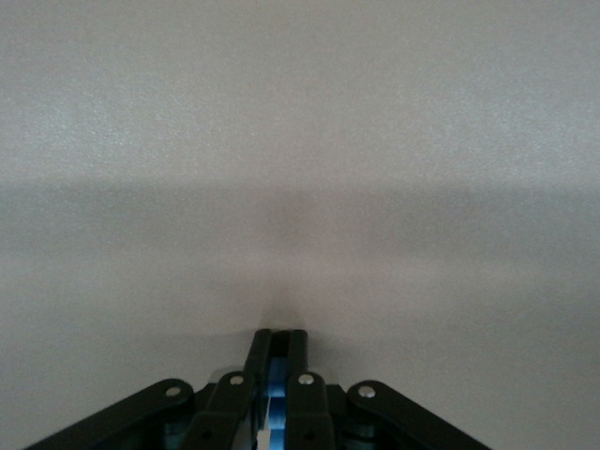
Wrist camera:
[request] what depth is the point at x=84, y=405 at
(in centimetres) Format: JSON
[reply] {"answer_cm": 16.3}
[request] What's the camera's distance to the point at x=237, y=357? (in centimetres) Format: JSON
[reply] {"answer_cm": 15.7}
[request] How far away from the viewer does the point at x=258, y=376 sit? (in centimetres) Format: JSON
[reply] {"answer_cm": 12.6}
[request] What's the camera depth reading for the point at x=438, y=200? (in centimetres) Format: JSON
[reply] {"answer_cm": 14.5}
